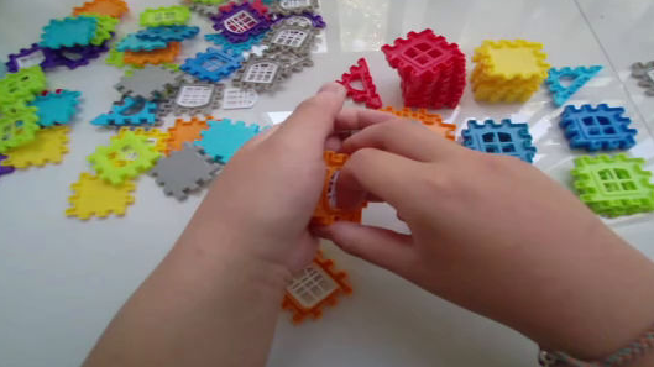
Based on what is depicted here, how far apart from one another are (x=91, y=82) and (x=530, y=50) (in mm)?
423

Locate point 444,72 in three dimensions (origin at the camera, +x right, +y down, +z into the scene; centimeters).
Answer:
(9.3, -11.4, 28.1)

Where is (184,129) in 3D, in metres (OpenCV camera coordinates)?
(-0.126, -0.065, 0.347)

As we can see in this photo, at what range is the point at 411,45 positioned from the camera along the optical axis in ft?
0.946

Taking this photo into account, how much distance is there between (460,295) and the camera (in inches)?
6.64

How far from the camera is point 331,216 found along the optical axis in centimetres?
21.8

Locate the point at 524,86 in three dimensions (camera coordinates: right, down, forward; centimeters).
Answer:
(17.2, -11.1, 31.1)

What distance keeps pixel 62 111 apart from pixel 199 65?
0.441ft

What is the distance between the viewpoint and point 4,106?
0.370 m

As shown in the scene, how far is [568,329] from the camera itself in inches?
5.73

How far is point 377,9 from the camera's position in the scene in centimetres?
709.7

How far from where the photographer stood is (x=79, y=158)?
35.1cm

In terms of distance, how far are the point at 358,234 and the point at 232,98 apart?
0.235m

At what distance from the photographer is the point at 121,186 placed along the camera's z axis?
13.08 inches

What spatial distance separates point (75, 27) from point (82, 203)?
0.807ft

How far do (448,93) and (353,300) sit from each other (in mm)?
227

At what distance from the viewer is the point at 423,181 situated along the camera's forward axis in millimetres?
159

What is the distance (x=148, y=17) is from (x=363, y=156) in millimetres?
374
